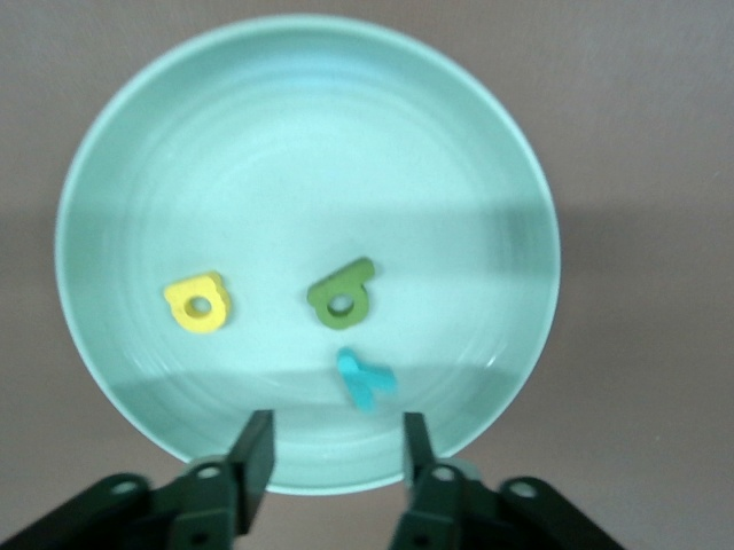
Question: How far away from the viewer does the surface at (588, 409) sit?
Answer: ~230 millimetres

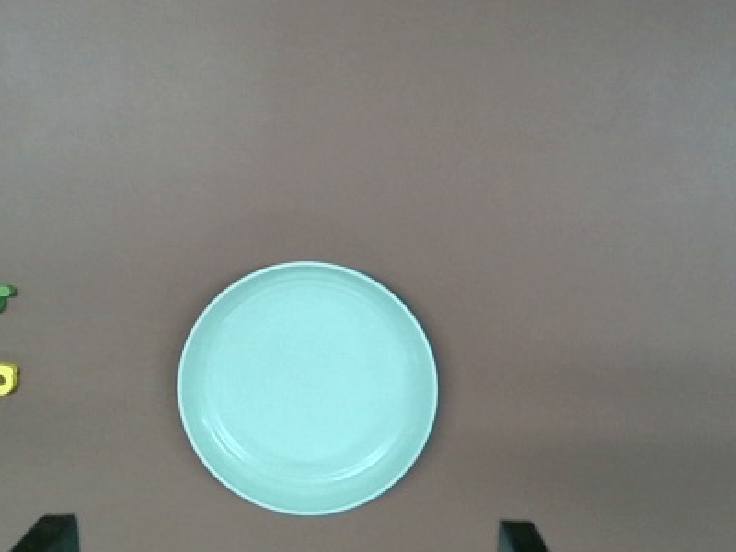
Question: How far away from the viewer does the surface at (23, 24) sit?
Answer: ~534 millimetres

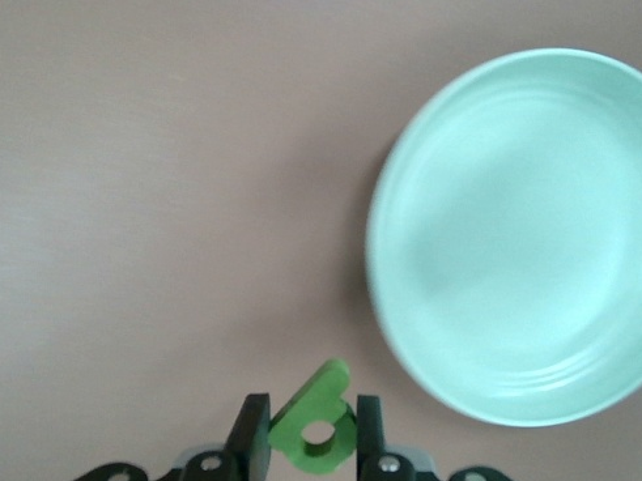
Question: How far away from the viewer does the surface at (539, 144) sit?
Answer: ~270 millimetres

